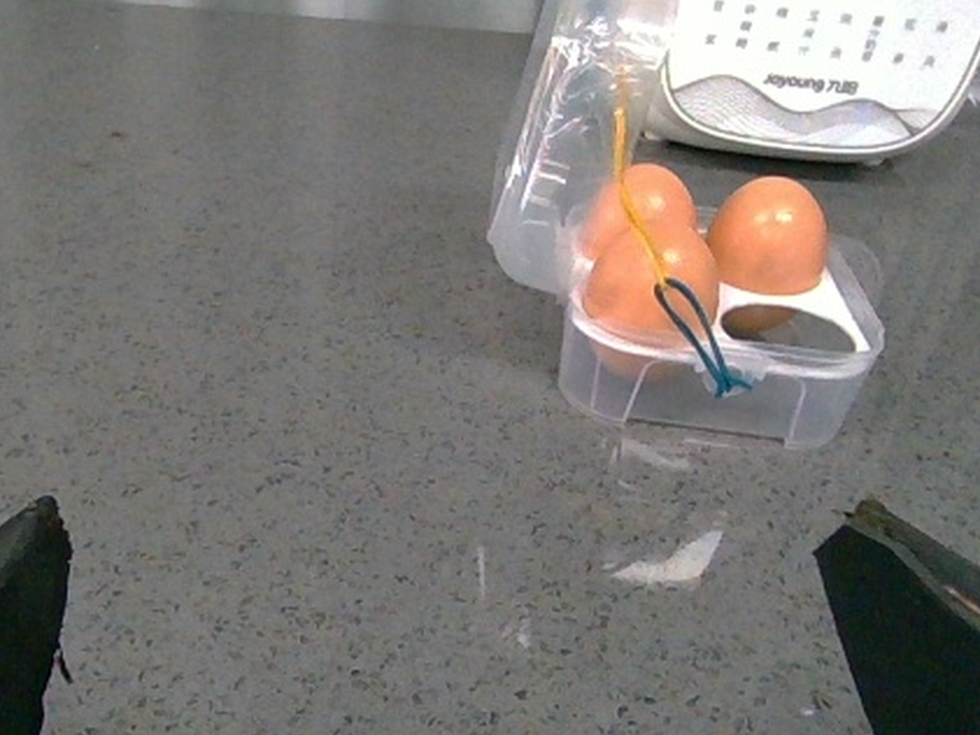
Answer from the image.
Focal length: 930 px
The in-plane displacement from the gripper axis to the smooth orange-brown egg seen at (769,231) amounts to 13 cm right and 6 cm down.
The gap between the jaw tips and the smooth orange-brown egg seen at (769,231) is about 27 cm.
